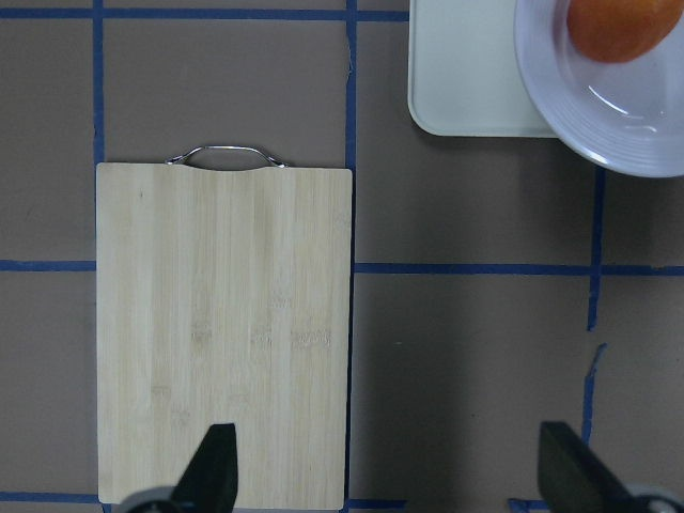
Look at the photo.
Homework: given the wrist camera view, must the robot's hand move up or down to point directly at the round plate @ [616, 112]?
Answer:
Looks like up.
What's the camera's distance to the round plate in mm? A rough figure will do.
Answer:
The round plate sits about 472 mm away.
In which direction and by how much should the end effector translate sideways to align with the round plate in mm? A rough figure will do.
Answer:
From here, 247 mm to the right.
